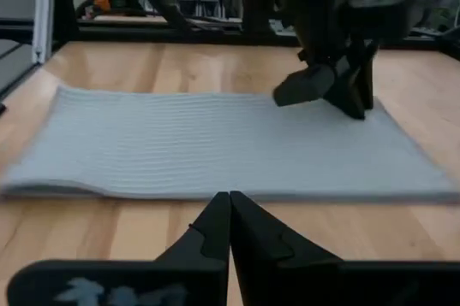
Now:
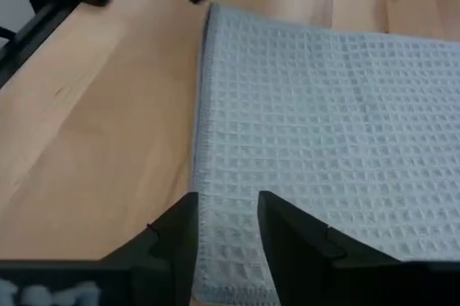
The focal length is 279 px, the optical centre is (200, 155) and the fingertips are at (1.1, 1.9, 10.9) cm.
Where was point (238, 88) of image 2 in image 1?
[64, 133]
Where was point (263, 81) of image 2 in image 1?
[81, 127]
